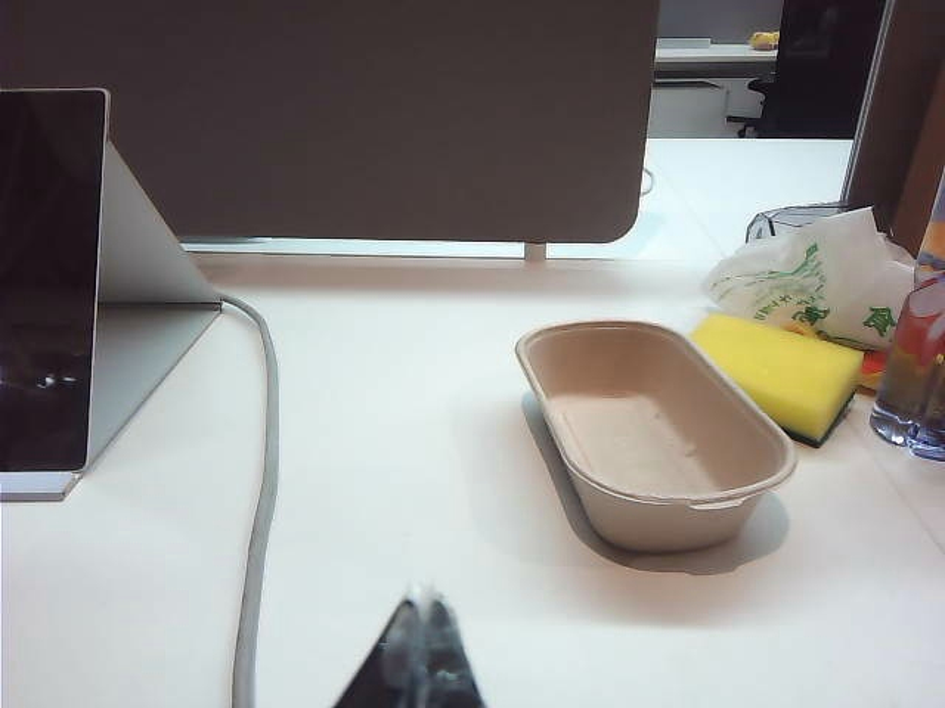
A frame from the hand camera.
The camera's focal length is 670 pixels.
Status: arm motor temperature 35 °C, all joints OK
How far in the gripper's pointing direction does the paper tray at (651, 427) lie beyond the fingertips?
About 11 in.
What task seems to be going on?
Tidying or handling items on a desk
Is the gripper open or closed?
The gripper appears to be closed.
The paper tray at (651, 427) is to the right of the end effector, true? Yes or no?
Yes.
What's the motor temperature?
The arm motor temperature is 35 °C.
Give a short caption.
Empty takeout container on a white desk
